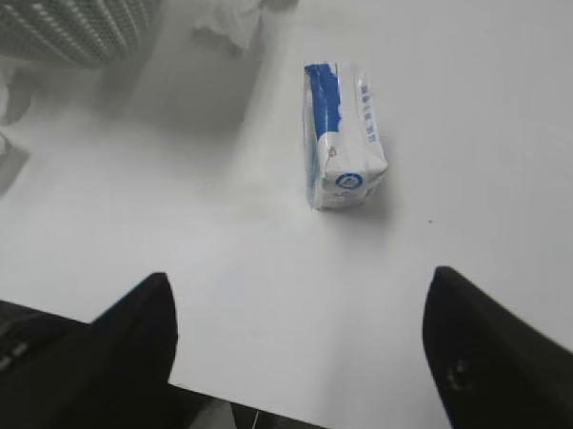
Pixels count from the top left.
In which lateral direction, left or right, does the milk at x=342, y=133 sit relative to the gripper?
right

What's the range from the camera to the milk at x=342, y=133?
236 millimetres

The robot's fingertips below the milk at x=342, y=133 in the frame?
yes

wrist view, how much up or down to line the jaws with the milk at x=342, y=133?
up by 11 millimetres

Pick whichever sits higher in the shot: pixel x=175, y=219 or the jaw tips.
pixel x=175, y=219

